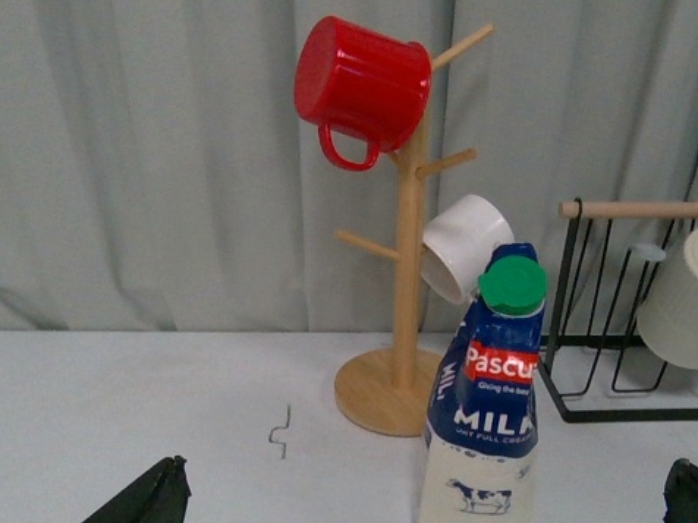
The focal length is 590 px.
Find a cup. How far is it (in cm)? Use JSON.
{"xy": [359, 81], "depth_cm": 36.0}
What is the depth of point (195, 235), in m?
0.556
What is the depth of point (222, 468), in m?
0.467
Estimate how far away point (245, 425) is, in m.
0.511
